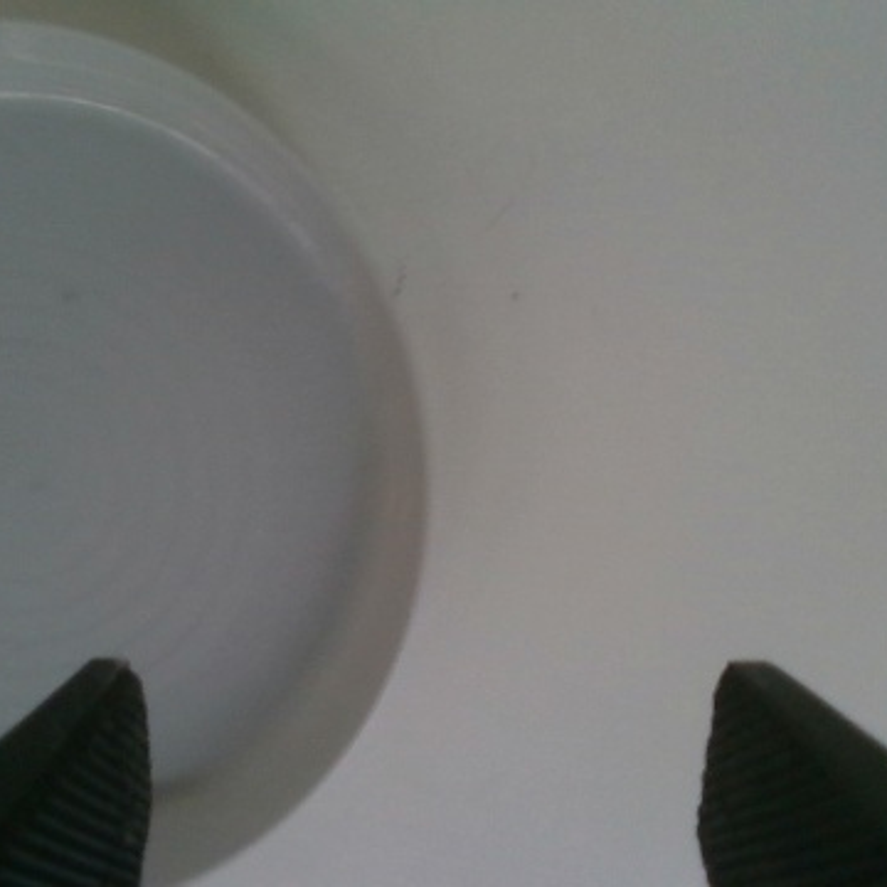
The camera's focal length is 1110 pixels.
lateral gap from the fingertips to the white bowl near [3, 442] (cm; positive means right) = -8.7
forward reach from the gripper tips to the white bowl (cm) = 12.8
